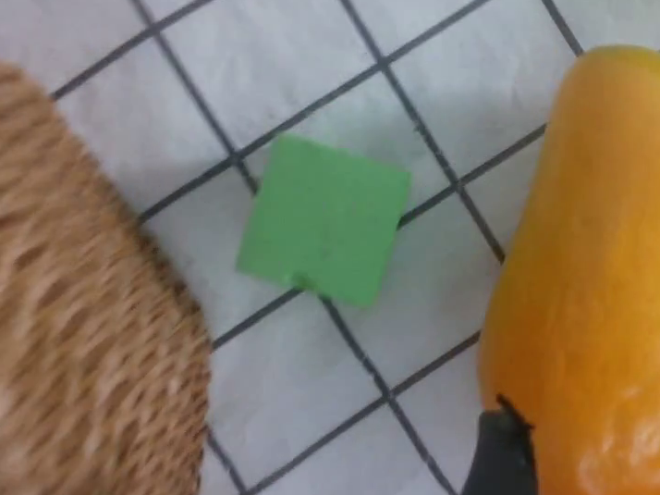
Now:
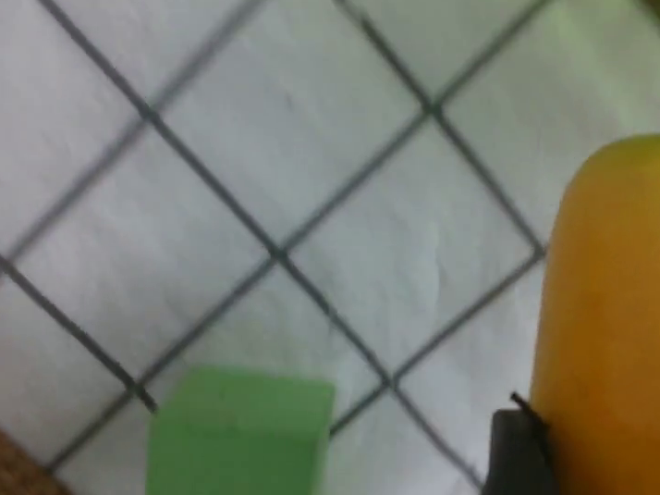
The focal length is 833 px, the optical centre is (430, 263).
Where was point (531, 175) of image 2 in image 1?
[598, 34]
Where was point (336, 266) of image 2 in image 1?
[426, 84]
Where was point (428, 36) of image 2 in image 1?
out of view
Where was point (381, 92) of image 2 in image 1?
out of view
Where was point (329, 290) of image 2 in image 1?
[417, 104]
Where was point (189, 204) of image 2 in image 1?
[319, 7]
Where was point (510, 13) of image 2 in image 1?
out of view
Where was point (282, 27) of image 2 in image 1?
out of view
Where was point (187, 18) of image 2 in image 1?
out of view
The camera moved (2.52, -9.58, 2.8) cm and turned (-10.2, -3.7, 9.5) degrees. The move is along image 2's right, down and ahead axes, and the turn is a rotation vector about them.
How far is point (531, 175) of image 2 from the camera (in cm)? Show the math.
Same point in image 1: (598, 34)
Lens distortion: small
With the camera's turn undone = (598, 34) rotated by (10.2, 3.7, -9.5) degrees = (612, -172)
Shift in y = -172 - 175 = -347 px
Pixels from centre = -172 - 263 = -435 px
Depth = (focal length × move down - pixels from centre × move ahead) / shift = (833 × (-9.58) - (-435) × 2.8) / (-347) = (-7980.14 - (-1218)) / (-347) = -6762.14 / (-347) = 19.5 cm
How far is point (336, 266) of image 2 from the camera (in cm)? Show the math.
Same point in image 1: (426, 84)
Lens distortion: small
With the camera's turn undone = (426, 84) rotated by (10.2, 3.7, -9.5) degrees = (437, -80)
Shift in y = -80 - 266 = -346 px
Pixels from centre = -80 - 263 = -343 px
Depth = (focal length × move down - pixels from centre × move ahead) / shift = (833 × (-9.58) - (-343) × 2.8) / (-346) = (-7980.14 - (-960.4)) / (-346) = -7019.74 / (-346) = 20.3 cm
